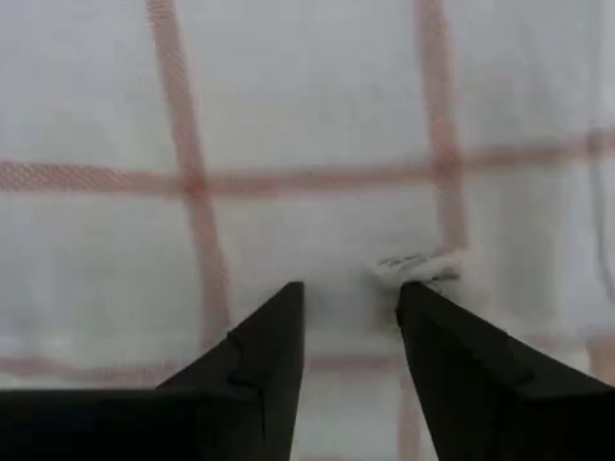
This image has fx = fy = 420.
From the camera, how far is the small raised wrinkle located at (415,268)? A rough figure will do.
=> 11 centimetres
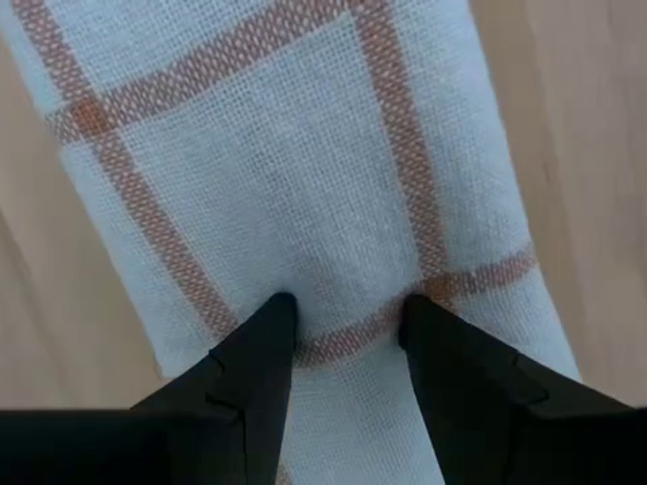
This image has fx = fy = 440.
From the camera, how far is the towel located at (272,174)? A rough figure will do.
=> 9 centimetres
